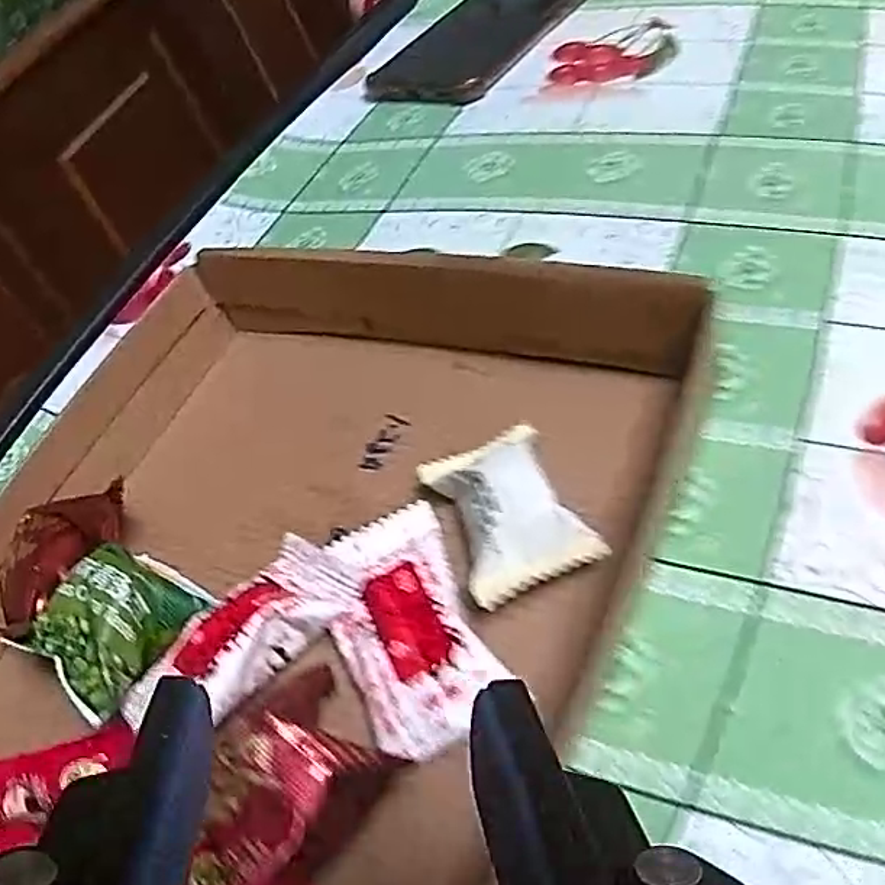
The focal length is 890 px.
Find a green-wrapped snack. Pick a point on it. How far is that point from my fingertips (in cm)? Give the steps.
Where the fingertips would meet: pixel (336, 720), depth ≈ 12.9 cm
Green-wrapped snack: pixel (118, 610), depth ≈ 24.1 cm
Forward = object depth − fingertip depth = 24.1 − 12.9 = 11.2 cm
Right of the fingertips ≈ -6.0 cm
Down from the fingertips ≈ 0.1 cm
Straight-line distance = √(forward² + right² + down²) = √(11.2² + (-6.0)² + 0.1²) = 12.7 cm
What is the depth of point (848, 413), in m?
0.22
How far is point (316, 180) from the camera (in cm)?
42.5
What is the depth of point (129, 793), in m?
0.09
